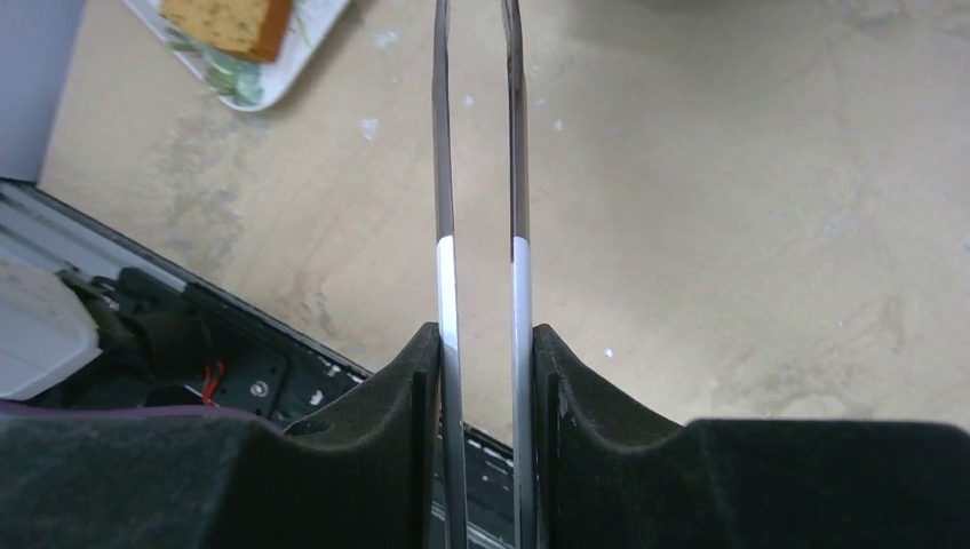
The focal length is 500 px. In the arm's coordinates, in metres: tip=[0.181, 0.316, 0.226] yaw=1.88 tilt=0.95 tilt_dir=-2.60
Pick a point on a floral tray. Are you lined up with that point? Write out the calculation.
Floral tray: at (251, 85)
Where the gripper would land, going straight down: (584, 308)
Error right in the image ≈ -0.278 m
Error up in the image ≈ 0.188 m
Image right, in the arm's axes = (cos(yaw), sin(yaw)) = (cos(1.88), sin(1.88)) = (-0.304, 0.953)
Image up, in the arm's axes = (-sin(yaw), cos(yaw)) = (-0.953, -0.304)
Move = error right × image right + error up × image up = -0.278 × (-0.304, 0.953) + 0.188 × (-0.953, -0.304) = (-0.095, -0.322) m
New position = tip + move = (0.181, 0.316) + (-0.095, -0.322) = (0.086, -0.006) m
Distance to move = √((-0.095)² + (-0.322)²) = 0.336 m
Lined up (within 0.02 m)? 0.336 ≥ 0.02, so no
